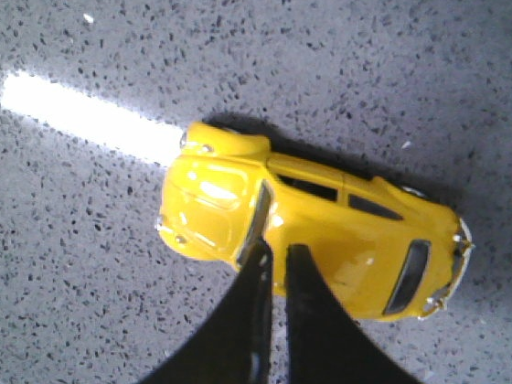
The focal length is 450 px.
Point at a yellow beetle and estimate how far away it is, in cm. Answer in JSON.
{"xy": [390, 250], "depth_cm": 13.6}
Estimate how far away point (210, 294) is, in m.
0.180
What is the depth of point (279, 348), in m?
0.183
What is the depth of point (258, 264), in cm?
10.1
